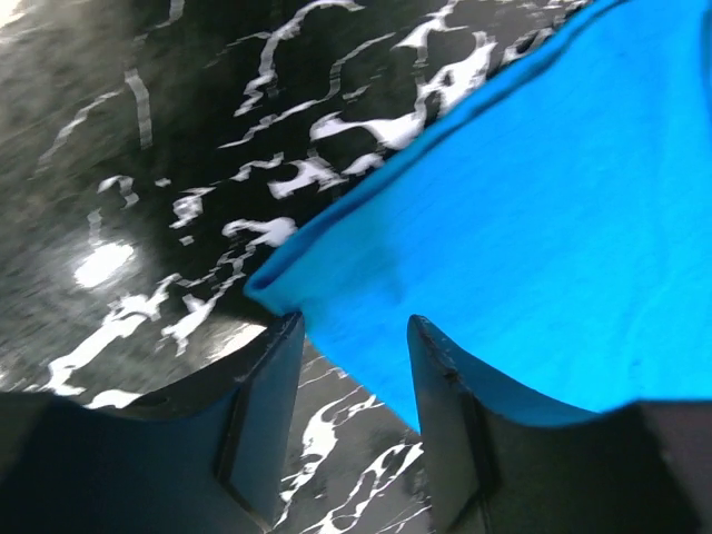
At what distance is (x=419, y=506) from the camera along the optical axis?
0.26m

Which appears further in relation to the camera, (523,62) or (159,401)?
(523,62)

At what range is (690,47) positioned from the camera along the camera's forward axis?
152 mm

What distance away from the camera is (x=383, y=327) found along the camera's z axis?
16.6 cm

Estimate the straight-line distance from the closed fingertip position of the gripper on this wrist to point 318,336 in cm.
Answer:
1.5

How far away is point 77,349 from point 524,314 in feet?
0.57

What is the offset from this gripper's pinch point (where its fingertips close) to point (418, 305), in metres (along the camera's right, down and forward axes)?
(0.026, -0.006, 0.019)

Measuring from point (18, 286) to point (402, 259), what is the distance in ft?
0.37

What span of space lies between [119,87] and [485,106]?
10.3cm

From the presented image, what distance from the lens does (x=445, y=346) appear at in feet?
0.37

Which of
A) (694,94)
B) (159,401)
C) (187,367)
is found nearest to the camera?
(159,401)

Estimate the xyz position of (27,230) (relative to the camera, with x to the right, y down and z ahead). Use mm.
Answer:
(-82, -10, 106)

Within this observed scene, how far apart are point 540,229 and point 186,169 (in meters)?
0.13

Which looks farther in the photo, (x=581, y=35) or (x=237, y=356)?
(x=581, y=35)

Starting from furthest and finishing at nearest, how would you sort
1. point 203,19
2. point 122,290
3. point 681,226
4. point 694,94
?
point 681,226
point 694,94
point 122,290
point 203,19

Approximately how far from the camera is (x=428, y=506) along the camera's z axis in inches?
10.19

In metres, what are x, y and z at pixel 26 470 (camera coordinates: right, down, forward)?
(-0.025, 0.015, 0.033)

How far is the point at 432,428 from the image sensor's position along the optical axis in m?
0.11

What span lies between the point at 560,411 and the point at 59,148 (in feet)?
0.39

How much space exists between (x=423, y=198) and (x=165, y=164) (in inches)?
3.08

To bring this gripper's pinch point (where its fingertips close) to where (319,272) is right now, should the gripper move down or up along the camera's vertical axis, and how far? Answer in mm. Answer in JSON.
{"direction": "up", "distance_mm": 19}

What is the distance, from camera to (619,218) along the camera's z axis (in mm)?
186

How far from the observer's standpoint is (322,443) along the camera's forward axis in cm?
19.1

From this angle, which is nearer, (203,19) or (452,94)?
(203,19)

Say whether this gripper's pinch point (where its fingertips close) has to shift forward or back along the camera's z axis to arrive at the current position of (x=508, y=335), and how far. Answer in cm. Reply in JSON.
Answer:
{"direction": "forward", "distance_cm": 5.0}

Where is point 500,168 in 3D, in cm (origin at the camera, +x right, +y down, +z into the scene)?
(4.9, -3.5, 14.9)

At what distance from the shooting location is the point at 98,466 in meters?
0.04
